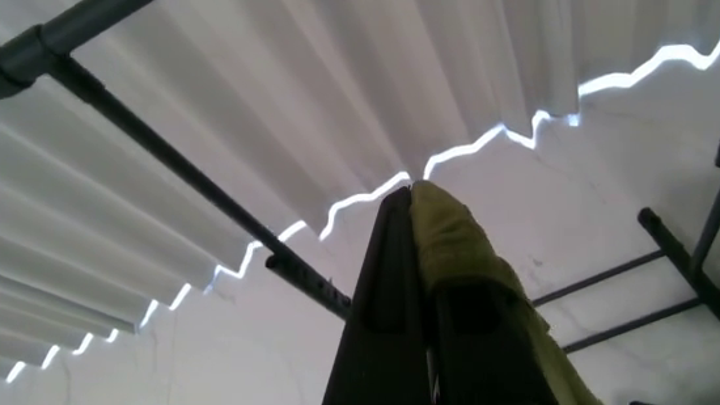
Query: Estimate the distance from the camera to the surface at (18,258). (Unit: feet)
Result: 4 feet
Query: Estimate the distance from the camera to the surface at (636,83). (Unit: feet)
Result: 5 feet
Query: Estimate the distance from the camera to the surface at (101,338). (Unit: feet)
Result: 6 feet
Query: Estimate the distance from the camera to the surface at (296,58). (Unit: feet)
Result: 4 feet
